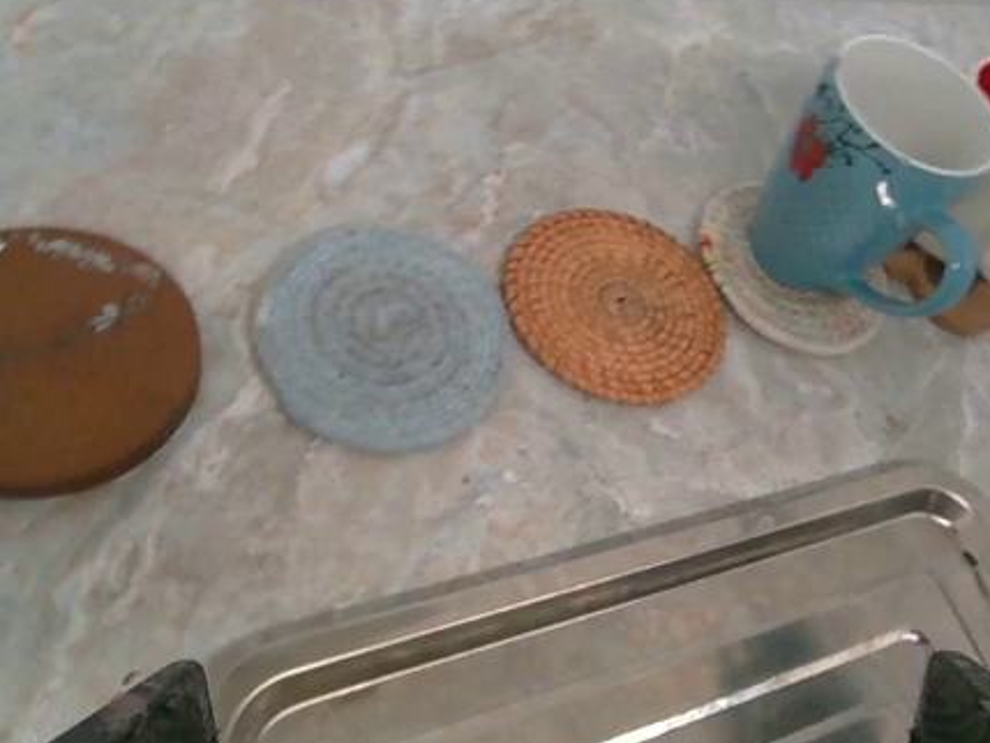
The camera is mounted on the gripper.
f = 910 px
Could you check if the woven coaster located at (612,303) is to the left or right of the wooden coaster located at (28,365) in this image?
Right
Going by the photo, to move the cup to where the woven coaster located at (612,303) is, would you go right or left?
Left
Down or up in the picture: which way must the wooden coaster located at (28,365) go to end up at the cup?
Up
